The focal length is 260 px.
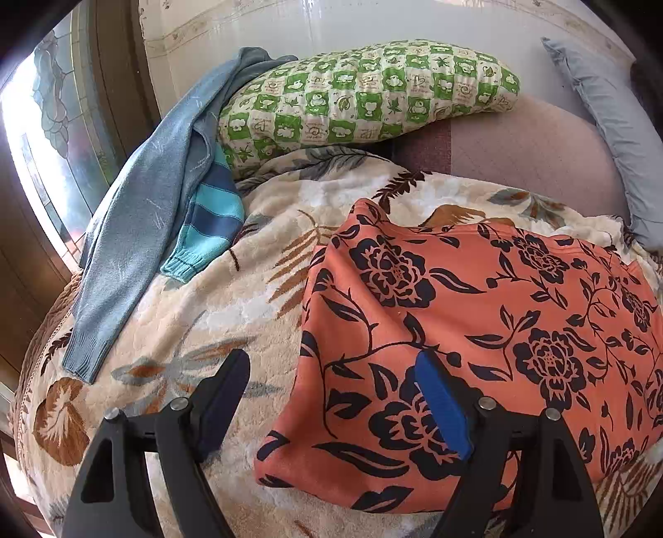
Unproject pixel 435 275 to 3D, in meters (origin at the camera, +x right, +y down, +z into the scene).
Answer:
(0.088, -0.008, 0.200)

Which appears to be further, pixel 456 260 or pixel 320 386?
pixel 456 260

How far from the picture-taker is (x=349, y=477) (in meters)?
0.099

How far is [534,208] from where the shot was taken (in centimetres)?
29.0

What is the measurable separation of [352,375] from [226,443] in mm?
97

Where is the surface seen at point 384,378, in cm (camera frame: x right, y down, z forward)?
(3.2, 5.6, 14.4)

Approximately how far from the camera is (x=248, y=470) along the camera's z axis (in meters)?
0.122

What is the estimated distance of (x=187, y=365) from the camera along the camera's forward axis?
0.587 ft

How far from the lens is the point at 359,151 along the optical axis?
1.161ft

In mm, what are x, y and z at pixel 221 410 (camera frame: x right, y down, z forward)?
(-38, 44, 76)

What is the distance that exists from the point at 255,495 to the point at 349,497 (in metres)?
0.063

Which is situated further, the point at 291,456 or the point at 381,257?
the point at 381,257

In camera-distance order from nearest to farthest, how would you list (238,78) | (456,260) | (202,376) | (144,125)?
(202,376) < (456,260) < (238,78) < (144,125)

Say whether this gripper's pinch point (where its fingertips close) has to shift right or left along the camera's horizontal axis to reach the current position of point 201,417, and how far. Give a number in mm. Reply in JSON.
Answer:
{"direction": "left", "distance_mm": 40}

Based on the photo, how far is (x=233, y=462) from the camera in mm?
125

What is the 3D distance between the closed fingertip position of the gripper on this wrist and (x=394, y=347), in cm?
4.6

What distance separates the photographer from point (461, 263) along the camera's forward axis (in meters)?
0.203

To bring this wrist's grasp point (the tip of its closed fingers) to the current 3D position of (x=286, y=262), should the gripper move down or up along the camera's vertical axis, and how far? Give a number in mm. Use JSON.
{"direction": "up", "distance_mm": 56}

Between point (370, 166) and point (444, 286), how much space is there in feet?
0.800

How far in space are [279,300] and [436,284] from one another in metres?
0.135

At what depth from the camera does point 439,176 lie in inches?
13.49

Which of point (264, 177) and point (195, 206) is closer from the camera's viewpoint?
point (195, 206)

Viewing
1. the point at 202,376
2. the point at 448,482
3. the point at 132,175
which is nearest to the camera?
the point at 448,482

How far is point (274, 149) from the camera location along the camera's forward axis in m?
0.348

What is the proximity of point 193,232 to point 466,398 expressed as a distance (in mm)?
337

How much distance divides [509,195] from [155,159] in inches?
21.30

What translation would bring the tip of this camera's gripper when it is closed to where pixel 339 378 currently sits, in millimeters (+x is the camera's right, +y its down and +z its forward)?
(6, 19, 9)
